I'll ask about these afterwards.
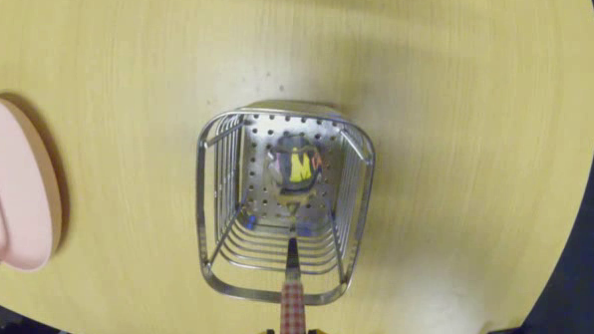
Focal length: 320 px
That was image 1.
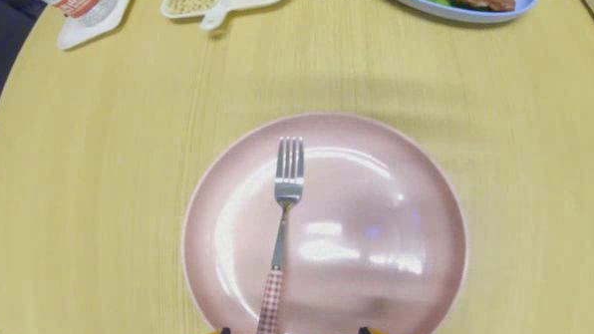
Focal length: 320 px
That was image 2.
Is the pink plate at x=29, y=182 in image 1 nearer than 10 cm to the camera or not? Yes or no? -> No.
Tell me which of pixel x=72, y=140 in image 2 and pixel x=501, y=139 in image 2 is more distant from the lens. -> Pixel x=72, y=140 in image 2.
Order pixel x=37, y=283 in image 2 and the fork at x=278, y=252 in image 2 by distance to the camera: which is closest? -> The fork at x=278, y=252 in image 2.
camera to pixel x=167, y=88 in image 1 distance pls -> About 22.4 cm.
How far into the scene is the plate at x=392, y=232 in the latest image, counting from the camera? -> About 21.8 cm.
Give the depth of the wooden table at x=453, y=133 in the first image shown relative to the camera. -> About 22.4 cm.
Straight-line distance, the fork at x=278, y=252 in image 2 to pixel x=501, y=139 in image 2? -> About 20.9 cm.
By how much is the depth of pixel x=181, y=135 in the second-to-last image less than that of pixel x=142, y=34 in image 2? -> 7.8 cm.
